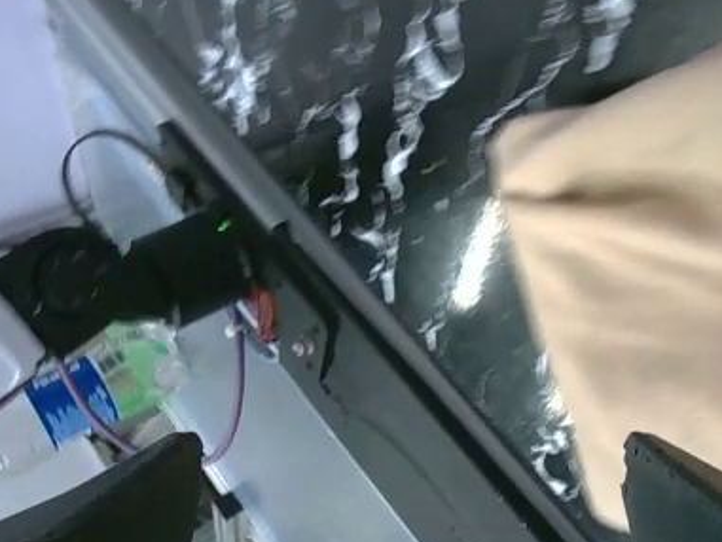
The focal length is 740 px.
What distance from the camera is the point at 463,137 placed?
0.285 meters

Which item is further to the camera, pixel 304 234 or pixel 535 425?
pixel 304 234

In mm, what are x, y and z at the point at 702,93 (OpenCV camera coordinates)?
(77, -40, 166)

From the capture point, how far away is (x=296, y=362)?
19.88 inches

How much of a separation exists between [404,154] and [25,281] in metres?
0.228

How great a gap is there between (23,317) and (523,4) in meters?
0.311

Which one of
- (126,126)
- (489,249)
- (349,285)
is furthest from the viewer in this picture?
(126,126)

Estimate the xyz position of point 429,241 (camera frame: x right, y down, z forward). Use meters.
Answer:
(0.030, -0.012, 0.330)

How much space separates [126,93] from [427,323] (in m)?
0.340

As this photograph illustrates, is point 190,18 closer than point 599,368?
No

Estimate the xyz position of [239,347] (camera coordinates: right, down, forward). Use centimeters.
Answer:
(-9.3, 6.1, 58.3)

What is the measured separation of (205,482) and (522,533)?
2.013 feet

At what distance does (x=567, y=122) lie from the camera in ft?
0.667

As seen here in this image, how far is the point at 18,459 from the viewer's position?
69.7 centimetres

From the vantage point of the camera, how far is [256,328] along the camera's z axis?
0.552 m

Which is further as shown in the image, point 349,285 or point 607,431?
point 349,285

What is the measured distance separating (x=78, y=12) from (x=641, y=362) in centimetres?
53.3

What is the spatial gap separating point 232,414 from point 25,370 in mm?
306

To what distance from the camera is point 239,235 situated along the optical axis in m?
0.477

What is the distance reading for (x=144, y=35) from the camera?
505 millimetres

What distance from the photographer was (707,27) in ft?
0.619

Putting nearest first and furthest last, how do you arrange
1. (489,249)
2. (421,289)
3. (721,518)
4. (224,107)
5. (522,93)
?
(721,518)
(522,93)
(489,249)
(421,289)
(224,107)

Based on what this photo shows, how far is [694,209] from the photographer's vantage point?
180mm
